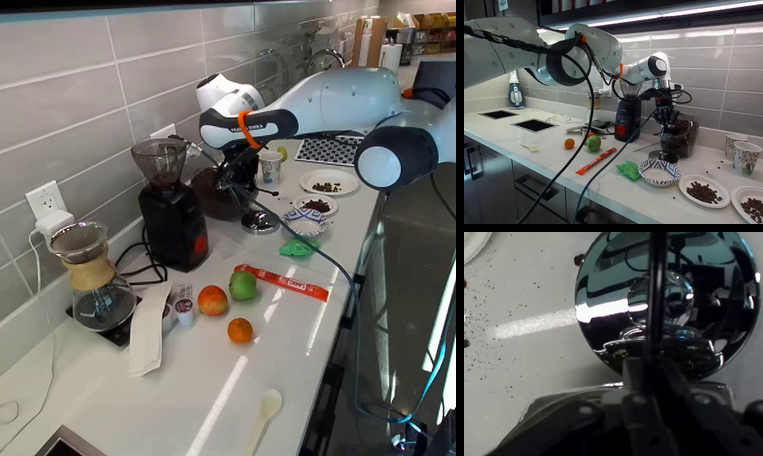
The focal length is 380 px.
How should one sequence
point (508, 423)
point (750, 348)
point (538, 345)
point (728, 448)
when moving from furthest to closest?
1. point (508, 423)
2. point (538, 345)
3. point (750, 348)
4. point (728, 448)

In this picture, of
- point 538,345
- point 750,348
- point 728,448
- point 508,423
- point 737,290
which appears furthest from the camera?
point 508,423

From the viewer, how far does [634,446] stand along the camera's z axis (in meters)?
0.096

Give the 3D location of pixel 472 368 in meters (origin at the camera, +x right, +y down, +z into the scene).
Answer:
(-0.126, 0.022, 0.326)

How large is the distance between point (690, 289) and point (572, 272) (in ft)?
0.303

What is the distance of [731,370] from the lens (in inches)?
11.26

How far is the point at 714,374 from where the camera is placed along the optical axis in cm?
28.9

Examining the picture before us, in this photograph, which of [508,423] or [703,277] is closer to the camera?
[703,277]

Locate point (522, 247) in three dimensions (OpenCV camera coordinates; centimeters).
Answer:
(-7.2, -7.7, 29.5)

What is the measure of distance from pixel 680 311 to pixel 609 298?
0.053 metres

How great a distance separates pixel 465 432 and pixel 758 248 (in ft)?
0.941

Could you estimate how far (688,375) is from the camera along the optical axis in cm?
27.2

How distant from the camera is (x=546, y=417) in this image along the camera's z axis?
0.382 ft

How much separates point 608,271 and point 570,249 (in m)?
0.040

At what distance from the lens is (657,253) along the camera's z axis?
0.476ft

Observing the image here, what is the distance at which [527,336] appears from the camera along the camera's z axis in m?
0.310

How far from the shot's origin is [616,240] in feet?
0.871

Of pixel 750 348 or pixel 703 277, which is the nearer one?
pixel 703 277

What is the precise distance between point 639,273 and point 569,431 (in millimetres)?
177

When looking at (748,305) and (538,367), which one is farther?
(538,367)

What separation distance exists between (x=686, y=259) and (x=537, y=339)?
0.436 feet

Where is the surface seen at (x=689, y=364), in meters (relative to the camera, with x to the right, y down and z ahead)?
(0.053, 0.014, 0.268)

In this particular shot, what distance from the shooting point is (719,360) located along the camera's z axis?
10.62 inches
